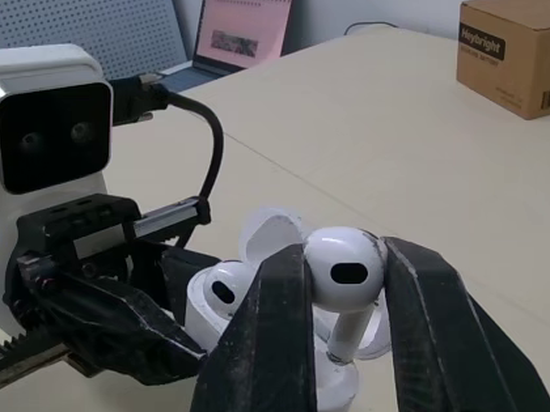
Relative to the camera, is the spot at pixel (53,250) farther off than the spot at pixel (287,164)? (yes/no)
No.

Who's closer to the camera, the spot at pixel (322,216) or the spot at pixel (287,364)?
spot at pixel (287,364)

Could you estimate how far the spot at pixel (202,398) is from the camera? Report lengths in metres. Just the number.
0.064

Depth estimate for the spot at pixel (486,323), please. Report lengths in metres. Just the number.
0.069

Estimate depth: the spot at pixel (347,389). Report lengths in metres. Just the number.
0.127

